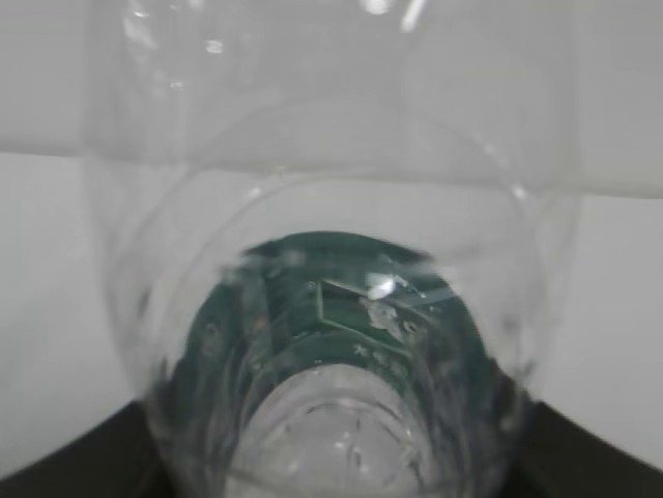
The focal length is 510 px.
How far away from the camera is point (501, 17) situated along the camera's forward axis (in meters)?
0.38

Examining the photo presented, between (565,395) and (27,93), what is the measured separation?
0.49 m

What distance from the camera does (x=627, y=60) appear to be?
0.37m

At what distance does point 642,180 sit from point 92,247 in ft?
1.48

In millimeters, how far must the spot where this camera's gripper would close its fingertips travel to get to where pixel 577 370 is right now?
208

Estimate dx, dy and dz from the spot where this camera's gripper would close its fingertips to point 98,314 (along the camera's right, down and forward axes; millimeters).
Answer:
(-152, 30, 213)

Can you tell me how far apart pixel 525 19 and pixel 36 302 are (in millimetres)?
398

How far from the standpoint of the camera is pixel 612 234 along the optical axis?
38.0 centimetres

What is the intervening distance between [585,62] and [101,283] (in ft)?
1.27

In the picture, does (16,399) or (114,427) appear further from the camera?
(16,399)

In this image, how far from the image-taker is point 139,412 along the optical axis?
81 mm

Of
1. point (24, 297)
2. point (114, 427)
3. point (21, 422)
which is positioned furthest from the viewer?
point (24, 297)

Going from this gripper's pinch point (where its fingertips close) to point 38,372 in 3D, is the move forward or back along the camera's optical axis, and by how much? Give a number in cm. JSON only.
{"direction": "forward", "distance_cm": 17.3}

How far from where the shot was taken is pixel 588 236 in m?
0.38

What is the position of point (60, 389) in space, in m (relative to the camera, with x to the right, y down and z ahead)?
(-0.151, 0.088, 0.283)

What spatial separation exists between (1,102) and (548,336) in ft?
1.66

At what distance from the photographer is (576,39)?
37.2cm

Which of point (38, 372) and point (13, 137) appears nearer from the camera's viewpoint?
point (38, 372)

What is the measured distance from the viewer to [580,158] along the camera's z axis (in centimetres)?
42.4

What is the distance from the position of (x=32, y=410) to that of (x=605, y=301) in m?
0.34

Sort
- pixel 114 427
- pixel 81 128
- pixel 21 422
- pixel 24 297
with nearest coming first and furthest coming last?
pixel 114 427, pixel 21 422, pixel 24 297, pixel 81 128

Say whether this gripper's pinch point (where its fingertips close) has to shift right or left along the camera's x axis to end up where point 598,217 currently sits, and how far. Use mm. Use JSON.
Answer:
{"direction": "right", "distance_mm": 209}

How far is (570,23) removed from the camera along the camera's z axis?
36.6cm

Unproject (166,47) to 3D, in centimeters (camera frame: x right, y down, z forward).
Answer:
(-13.5, -14.7, 41.2)

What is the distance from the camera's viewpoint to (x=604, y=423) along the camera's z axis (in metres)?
0.25

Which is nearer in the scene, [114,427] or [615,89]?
[114,427]

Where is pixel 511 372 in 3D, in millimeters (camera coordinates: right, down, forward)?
(97, 78, 280)
